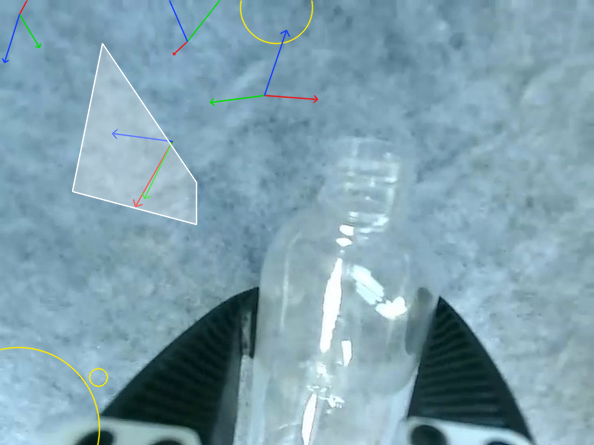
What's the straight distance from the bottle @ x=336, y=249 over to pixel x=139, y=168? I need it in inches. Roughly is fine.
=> 2
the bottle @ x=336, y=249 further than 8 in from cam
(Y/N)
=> N
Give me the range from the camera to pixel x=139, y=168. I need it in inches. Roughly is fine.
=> 4
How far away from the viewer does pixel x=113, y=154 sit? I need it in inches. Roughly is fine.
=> 4
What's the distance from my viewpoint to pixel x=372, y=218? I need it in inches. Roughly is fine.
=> 4
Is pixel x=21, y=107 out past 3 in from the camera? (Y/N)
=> Y
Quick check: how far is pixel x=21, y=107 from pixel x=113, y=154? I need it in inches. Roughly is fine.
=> 1
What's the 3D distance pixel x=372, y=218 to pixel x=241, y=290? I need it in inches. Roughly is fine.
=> 2
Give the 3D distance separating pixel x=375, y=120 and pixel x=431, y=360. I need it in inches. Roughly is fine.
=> 2
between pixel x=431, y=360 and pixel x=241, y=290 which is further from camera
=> pixel x=241, y=290
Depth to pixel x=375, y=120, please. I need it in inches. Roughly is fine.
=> 4
